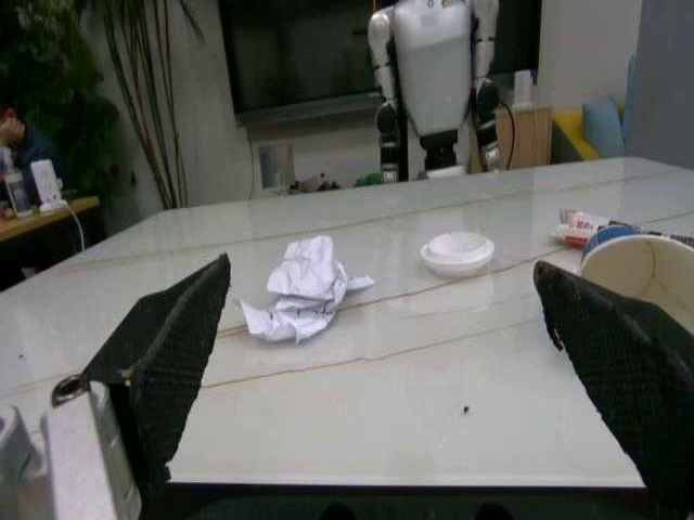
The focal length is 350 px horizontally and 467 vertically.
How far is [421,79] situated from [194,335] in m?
0.967

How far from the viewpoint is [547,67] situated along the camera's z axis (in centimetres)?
215.3

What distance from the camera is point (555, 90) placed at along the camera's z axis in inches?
85.75

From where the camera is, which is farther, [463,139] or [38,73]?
[38,73]

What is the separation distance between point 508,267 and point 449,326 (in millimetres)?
140

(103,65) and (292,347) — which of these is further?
(103,65)

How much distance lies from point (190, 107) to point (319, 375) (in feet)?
8.785

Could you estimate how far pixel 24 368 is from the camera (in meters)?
0.385

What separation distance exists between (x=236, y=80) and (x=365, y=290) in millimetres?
2263

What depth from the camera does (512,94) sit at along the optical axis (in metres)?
2.150

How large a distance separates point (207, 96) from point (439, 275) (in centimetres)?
253.0

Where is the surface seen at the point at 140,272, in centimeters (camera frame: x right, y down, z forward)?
(-35.3, 0.9, 60.4)

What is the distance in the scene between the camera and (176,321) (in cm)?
8.4

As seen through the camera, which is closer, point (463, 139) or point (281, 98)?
point (463, 139)

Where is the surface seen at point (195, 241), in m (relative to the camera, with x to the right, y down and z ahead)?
(-0.306, -0.038, 0.724)

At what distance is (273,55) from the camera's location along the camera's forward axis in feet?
7.479

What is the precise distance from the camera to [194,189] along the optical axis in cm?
272.2

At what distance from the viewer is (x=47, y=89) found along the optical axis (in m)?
2.157

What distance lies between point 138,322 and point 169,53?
289.8cm

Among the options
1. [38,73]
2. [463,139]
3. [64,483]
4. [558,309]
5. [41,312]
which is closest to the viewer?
[64,483]

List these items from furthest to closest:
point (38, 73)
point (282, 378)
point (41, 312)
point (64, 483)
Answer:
point (38, 73)
point (41, 312)
point (282, 378)
point (64, 483)

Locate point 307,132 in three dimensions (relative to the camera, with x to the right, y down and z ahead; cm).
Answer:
(-25.8, -70.9, 249.9)

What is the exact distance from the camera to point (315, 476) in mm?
234
